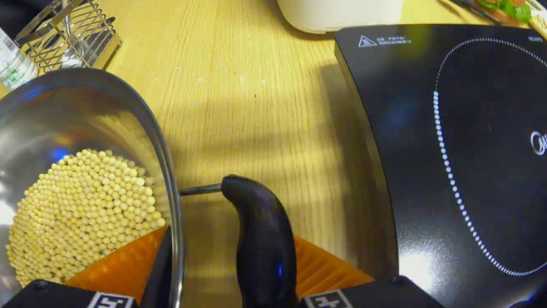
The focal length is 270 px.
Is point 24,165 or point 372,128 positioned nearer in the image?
point 372,128

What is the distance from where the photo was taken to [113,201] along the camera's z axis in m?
0.164

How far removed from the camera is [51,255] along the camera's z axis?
13.9 centimetres

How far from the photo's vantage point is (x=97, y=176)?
0.172m

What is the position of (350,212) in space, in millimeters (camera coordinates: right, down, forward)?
(48, 41, 155)

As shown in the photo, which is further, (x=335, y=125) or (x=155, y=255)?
(x=335, y=125)

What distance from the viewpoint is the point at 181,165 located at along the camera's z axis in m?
0.180

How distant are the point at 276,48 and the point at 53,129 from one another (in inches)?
8.47

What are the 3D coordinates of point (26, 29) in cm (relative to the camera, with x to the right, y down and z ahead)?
(-26.4, -14.6, 16.3)

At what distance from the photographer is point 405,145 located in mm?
119

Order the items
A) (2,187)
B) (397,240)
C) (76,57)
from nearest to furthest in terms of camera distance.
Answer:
(397,240), (2,187), (76,57)

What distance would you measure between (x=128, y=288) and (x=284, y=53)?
22.5 cm

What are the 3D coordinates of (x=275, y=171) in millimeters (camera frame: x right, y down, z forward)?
(2, 13, 172)

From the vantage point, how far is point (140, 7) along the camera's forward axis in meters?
0.313

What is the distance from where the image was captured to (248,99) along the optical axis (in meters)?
0.202

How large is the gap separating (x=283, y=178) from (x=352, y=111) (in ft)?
0.245

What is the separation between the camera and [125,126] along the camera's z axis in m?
0.155

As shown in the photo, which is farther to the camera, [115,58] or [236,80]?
[115,58]

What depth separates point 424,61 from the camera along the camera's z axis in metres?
0.140

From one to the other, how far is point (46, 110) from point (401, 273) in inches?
10.21

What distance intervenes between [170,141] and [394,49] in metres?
0.176

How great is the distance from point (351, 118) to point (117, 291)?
17.7cm

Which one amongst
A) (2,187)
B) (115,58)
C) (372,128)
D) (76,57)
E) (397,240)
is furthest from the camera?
(115,58)
